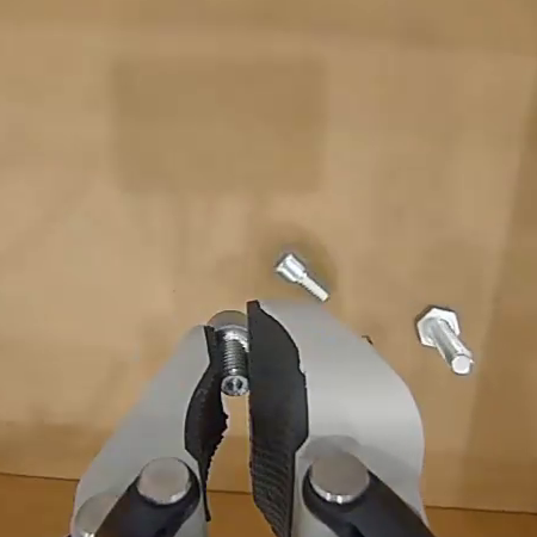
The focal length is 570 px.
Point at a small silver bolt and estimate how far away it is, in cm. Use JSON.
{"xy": [288, 267], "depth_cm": 18.6}
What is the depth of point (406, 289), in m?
0.198
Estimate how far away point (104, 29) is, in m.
0.177
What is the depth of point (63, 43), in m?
0.179
